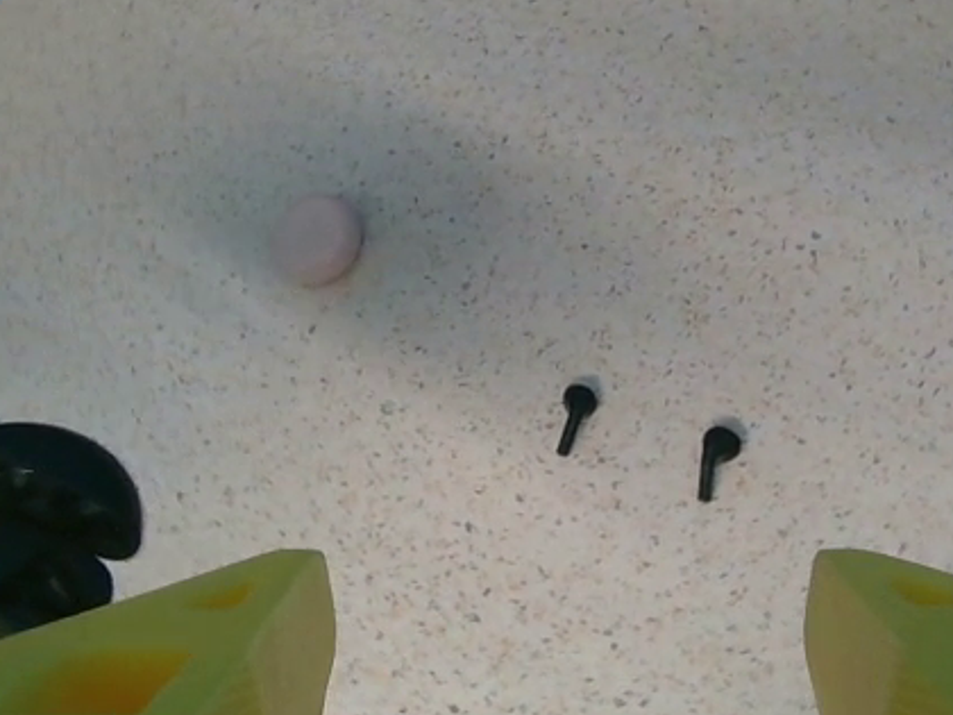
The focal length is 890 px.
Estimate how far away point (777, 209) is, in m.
0.422
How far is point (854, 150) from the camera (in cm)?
42.3
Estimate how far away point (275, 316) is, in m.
0.471
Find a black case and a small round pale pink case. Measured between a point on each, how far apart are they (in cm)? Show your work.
Black case: at (7, 527), depth ≈ 19.1 cm
Small round pale pink case: at (316, 239), depth ≈ 46.0 cm
Difference in the image plane ≈ 7.0 cm
Depth difference = 46.0 − 19.1 = 26.9 cm
Distance = √(difference in the image plane² + depth difference²) = √(7.0² + 26.9²) = 27.8 cm
